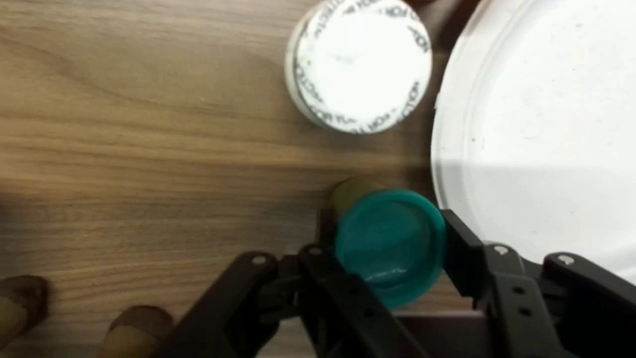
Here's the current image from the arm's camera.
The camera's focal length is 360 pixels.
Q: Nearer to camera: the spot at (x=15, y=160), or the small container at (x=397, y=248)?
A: The small container at (x=397, y=248) sits closer.
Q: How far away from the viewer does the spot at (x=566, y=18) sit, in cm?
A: Around 18.3 cm.
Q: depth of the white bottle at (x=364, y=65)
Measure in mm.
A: It's 102 mm away.
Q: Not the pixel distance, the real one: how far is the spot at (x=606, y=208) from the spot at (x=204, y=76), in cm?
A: Roughly 24.0 cm.
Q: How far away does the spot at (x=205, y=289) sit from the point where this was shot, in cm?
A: Looks like 21.1 cm.
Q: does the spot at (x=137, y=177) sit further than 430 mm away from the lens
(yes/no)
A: no
